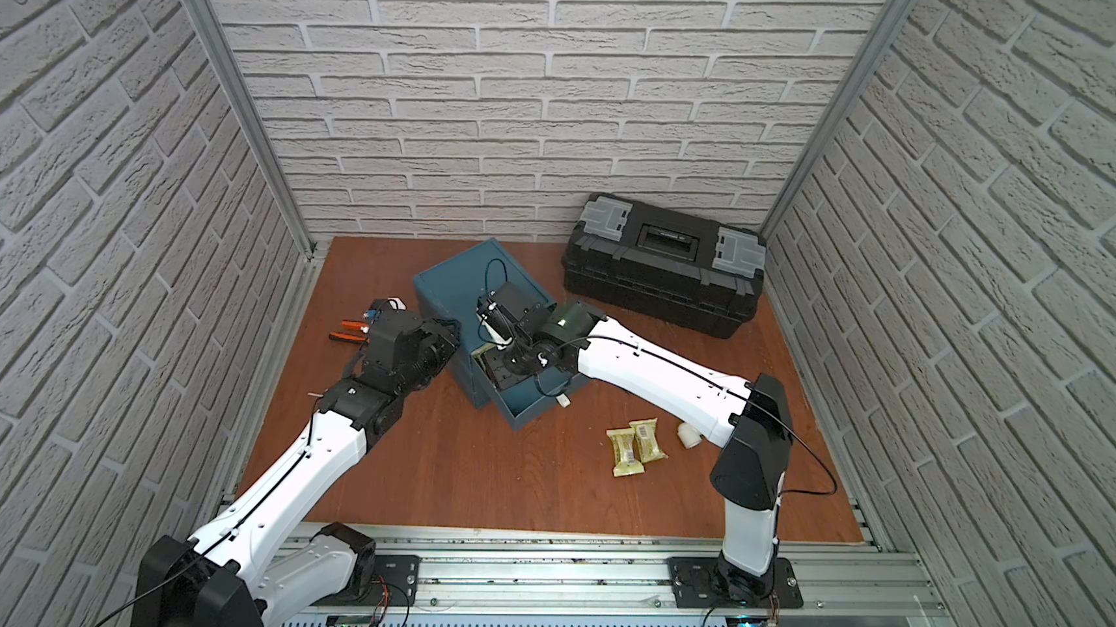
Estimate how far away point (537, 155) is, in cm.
106.4
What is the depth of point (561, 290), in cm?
114.7
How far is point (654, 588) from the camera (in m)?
0.768
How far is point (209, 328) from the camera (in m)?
0.869
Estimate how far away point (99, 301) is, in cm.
62.8
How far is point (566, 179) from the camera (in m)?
1.116
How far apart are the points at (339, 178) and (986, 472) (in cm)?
127.9
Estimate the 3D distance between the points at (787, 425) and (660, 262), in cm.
51.2
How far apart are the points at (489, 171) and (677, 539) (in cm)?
83.7
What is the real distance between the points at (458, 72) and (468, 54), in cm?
4.1
